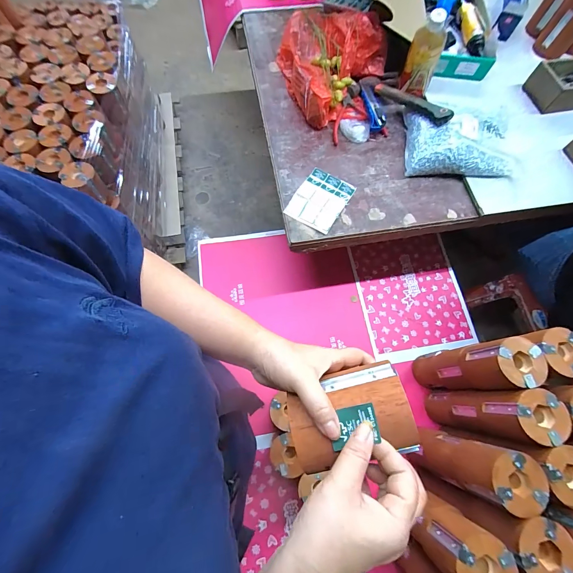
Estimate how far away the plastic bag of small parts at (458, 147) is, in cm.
67.4
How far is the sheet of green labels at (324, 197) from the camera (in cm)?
63.1
